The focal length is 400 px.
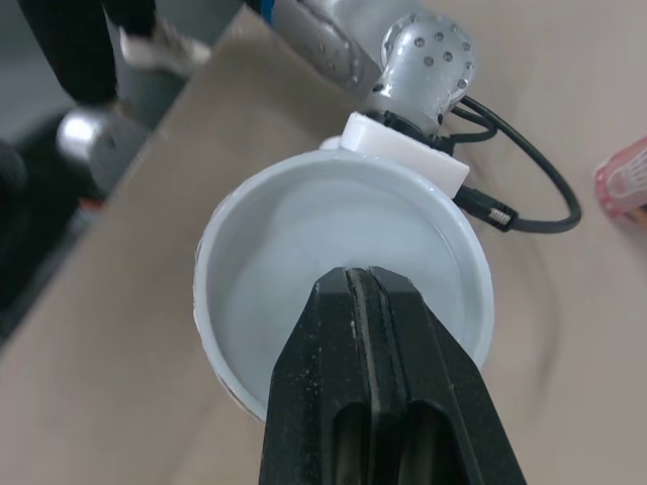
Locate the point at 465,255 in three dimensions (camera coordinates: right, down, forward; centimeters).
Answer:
(3.5, 0.2, 9.6)

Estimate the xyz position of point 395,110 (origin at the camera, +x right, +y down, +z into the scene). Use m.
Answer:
(0.037, -0.068, 0.198)

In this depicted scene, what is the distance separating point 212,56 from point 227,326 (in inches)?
9.86

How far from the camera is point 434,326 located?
0.07 m

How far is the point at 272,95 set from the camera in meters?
0.27

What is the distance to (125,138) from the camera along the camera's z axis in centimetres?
37.9

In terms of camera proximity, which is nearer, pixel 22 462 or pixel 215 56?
pixel 22 462

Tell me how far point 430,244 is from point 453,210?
1.3 centimetres

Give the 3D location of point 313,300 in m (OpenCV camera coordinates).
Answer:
(-0.002, 0.011, 0.080)

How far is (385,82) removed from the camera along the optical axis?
0.670ft

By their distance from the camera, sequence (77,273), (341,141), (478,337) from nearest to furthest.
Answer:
(478,337) < (341,141) < (77,273)

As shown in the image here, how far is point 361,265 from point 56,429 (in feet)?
0.60

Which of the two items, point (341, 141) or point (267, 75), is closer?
point (341, 141)

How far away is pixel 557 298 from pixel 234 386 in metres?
0.24

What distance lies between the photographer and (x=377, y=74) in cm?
21.4

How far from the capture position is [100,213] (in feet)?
0.76

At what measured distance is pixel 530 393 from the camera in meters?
0.23

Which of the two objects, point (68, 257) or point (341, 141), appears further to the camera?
point (68, 257)

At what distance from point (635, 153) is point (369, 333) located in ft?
0.96

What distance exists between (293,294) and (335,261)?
1.4 centimetres

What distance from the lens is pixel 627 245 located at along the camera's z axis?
27.5 cm

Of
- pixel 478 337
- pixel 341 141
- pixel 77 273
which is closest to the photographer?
pixel 478 337

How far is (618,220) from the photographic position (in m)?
0.28
